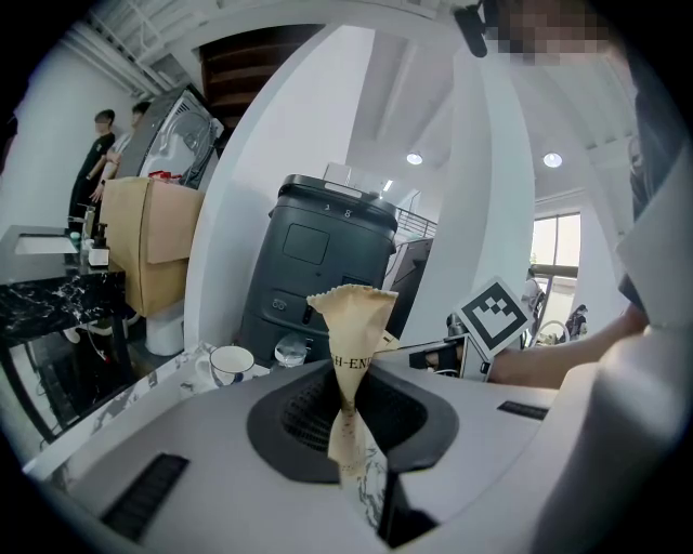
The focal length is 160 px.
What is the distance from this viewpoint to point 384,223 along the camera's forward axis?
24.55 inches

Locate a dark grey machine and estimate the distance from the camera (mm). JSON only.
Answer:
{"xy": [326, 254], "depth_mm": 591}

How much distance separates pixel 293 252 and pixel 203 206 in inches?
15.93

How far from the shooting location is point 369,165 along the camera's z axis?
4.707 m

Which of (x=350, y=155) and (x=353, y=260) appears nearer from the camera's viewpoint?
(x=353, y=260)

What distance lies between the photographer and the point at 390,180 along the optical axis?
494.9 cm

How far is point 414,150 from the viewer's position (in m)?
4.298

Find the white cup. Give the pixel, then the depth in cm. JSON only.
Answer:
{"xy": [230, 364], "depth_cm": 21.6}

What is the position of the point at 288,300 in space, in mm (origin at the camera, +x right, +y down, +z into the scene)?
(-213, 86, 596)

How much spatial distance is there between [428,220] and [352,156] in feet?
11.262

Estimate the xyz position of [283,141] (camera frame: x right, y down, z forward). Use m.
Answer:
(-0.323, -0.714, 0.678)

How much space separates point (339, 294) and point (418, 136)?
6262 mm

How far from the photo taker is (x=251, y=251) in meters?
0.798

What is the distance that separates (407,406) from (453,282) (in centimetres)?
40.0

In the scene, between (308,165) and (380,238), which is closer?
(380,238)

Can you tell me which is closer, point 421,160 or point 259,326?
point 259,326

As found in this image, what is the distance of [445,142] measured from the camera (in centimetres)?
370.3

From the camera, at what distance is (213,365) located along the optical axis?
0.196 m

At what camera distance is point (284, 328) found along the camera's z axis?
23.67 inches

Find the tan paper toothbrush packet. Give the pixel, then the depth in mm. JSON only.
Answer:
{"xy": [349, 325], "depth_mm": 88}
